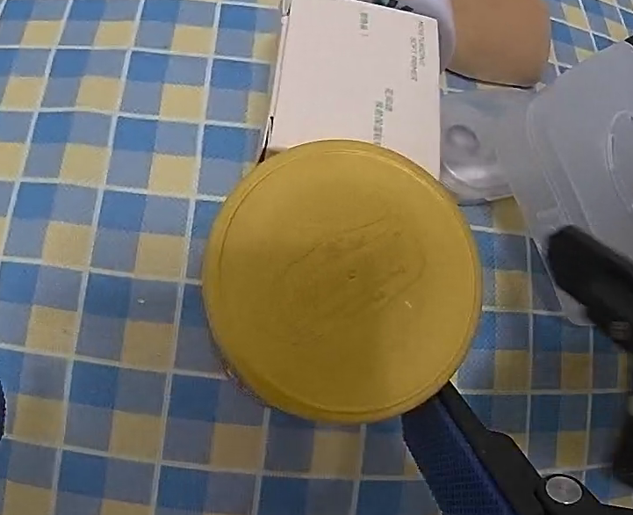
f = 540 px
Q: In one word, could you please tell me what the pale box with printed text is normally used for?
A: Packaging
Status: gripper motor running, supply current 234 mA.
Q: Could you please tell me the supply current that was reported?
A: The reported supply current is 234 mA.
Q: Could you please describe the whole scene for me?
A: A round, yellow-gold object with a scuffed flat top is in the middle, in front of a pale box with printed text. Translucent plastic items are on the right, with a rounded tan object near the top. Dark gripper parts reach in from the right and bottom, and everything is over a blue, yellow and white checked covering.
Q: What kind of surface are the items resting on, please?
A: They are resting on a checked cloth or covering in blue, yellow and white.
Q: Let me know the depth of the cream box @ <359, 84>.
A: around 12.7cm
